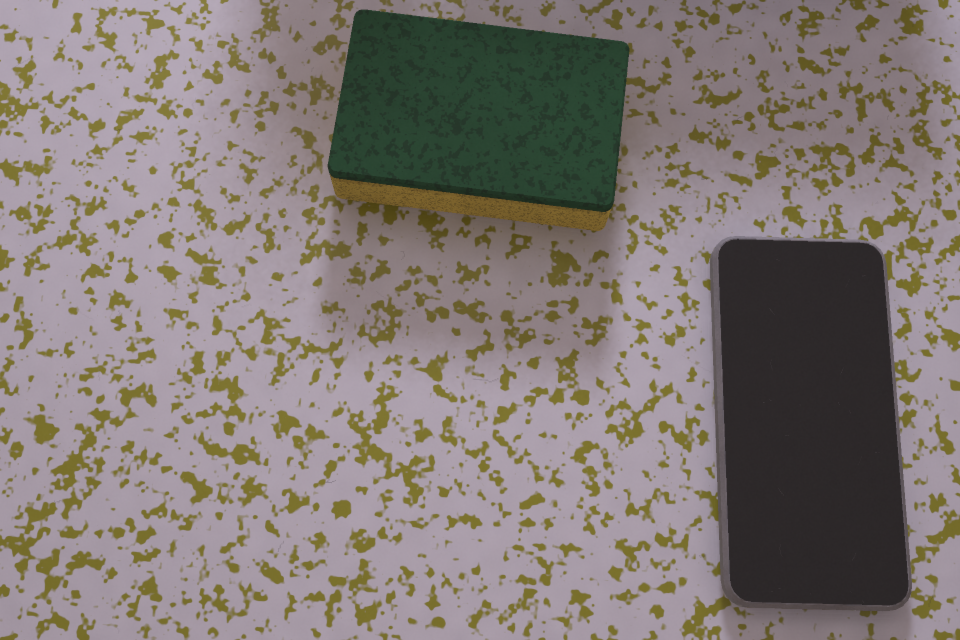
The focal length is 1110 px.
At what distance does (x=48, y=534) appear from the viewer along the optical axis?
42.0cm

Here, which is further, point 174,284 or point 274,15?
point 274,15

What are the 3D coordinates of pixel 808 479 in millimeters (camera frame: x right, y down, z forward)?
(126, 61, 424)

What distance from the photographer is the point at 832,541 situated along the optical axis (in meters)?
0.417

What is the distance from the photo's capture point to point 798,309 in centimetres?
44.2

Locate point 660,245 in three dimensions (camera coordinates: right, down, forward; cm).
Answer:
(7.5, -3.1, 45.7)

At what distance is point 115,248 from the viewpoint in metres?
0.452

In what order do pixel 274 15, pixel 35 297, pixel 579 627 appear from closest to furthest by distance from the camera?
pixel 579 627 → pixel 35 297 → pixel 274 15

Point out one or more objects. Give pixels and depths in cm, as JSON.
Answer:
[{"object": "phone", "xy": [807, 426], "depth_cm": 42.9}]

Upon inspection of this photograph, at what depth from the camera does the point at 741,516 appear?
0.419 meters

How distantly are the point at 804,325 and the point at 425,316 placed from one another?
0.151 metres

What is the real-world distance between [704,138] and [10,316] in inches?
11.60

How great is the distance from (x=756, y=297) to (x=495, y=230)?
109 millimetres

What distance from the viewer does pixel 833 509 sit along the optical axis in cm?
42.1

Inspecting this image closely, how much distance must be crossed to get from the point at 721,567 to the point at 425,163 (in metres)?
0.192

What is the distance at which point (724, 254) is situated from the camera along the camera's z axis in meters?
0.448

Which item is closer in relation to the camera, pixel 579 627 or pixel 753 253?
pixel 579 627

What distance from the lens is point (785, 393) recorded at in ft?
1.419
